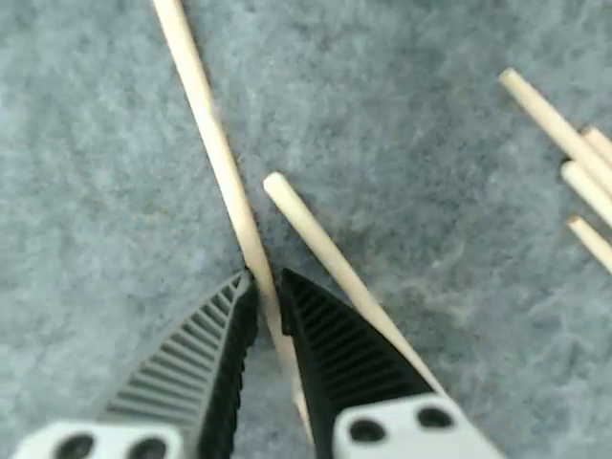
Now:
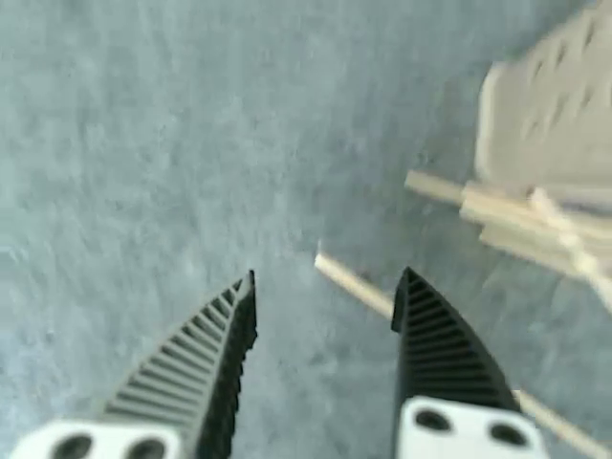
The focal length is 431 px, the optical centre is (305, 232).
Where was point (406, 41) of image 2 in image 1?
out of view
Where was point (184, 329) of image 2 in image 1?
on the gripper
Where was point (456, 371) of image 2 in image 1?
on the gripper
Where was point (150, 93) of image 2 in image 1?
out of view
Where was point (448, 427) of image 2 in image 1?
on the gripper
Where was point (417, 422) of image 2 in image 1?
on the gripper
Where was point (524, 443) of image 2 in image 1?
on the gripper
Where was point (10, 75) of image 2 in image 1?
out of view
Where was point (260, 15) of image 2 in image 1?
out of view
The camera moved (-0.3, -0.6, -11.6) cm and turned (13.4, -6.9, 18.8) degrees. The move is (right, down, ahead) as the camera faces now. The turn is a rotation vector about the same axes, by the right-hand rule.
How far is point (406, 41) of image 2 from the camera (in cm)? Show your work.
Same point in image 1: out of view, so can't triangulate
Depth by eye ≈ 23.7 cm
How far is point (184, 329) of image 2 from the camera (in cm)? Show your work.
Same point in image 1: it moves with the camera, so can't triangulate
Depth by eye ≈ 10.3 cm
